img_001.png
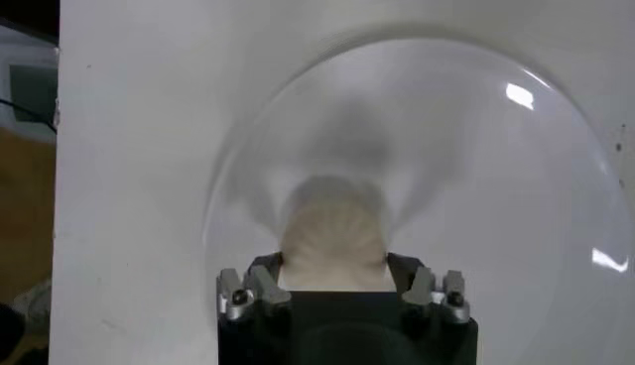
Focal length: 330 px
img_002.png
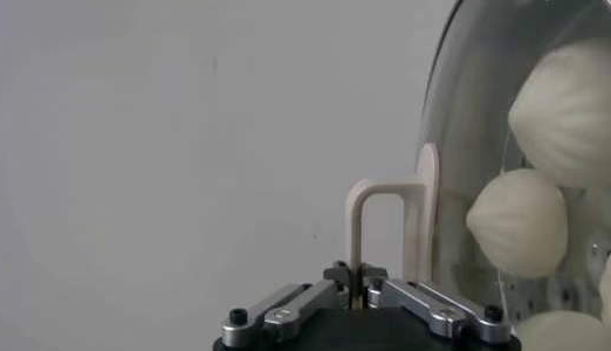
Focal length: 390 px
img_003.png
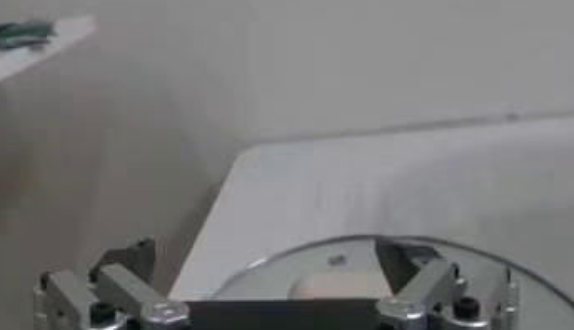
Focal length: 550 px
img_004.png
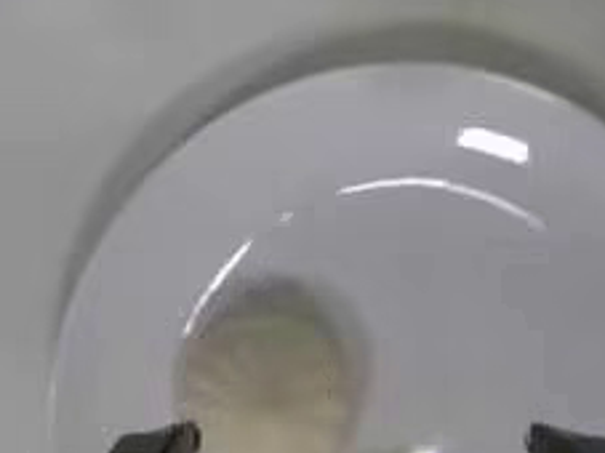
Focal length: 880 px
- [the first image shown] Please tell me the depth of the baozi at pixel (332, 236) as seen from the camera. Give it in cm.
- I'd say 23.5 cm.
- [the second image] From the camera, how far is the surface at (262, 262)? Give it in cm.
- 51.9 cm or so.
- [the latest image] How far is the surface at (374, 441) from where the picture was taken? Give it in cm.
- It's about 39.8 cm away.
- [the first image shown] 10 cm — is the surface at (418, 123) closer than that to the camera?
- no
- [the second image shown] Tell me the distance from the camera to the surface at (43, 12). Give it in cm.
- About 52.6 cm.
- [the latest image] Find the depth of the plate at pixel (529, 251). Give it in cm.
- Estimated at 39.6 cm.
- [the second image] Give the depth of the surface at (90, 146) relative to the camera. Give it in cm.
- Depth: 52.9 cm.
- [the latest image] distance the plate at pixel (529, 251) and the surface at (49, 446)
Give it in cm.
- About 23.4 cm.
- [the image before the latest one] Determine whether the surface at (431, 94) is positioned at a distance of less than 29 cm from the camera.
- no
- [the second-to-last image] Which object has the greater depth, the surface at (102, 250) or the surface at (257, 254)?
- I'd go with the surface at (102, 250).
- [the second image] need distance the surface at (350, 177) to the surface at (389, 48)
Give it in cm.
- roughly 17.6 cm
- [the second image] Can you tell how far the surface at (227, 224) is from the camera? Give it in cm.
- I'd say 51.9 cm.
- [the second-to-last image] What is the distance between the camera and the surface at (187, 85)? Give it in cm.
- Roughly 69.4 cm.
